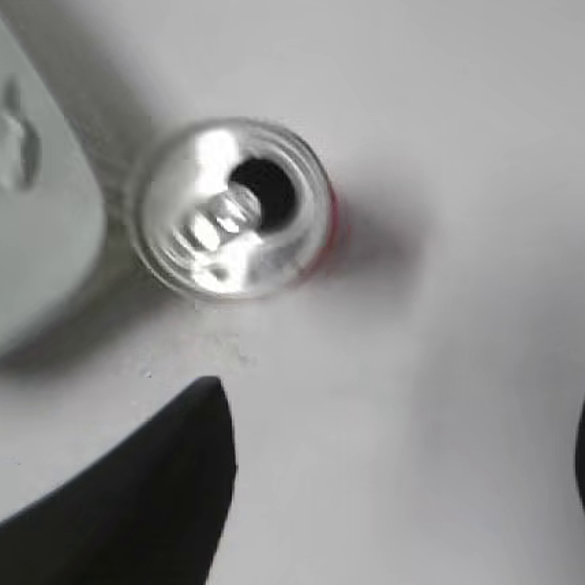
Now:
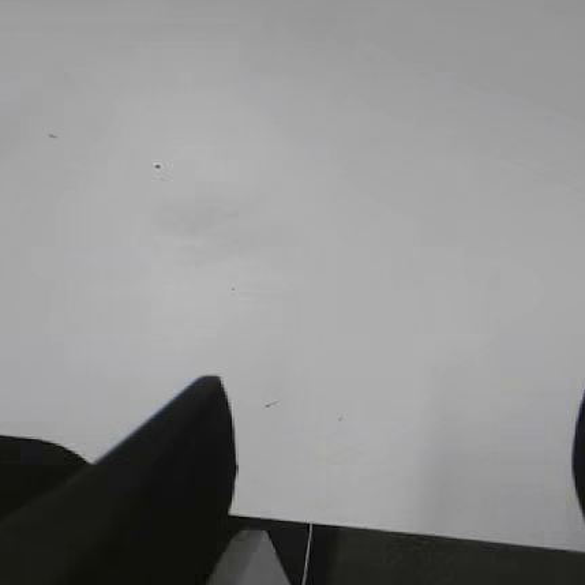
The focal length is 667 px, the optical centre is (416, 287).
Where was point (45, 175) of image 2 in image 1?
out of view
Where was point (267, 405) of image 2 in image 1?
out of view
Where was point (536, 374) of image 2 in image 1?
out of view
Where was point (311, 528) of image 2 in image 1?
out of view
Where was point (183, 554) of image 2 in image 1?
on the gripper
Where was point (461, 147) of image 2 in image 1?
out of view
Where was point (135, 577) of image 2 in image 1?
on the gripper
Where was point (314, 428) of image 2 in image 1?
out of view
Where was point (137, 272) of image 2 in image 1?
out of view
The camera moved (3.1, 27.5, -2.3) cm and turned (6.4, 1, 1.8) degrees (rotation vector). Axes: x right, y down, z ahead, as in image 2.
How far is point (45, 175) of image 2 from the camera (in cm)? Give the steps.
Match in image 1: out of view, so can't triangulate
Depth ≈ 31.7 cm
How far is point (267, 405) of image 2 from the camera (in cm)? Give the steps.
Match in image 1: out of view, so can't triangulate
Depth ≈ 31.5 cm
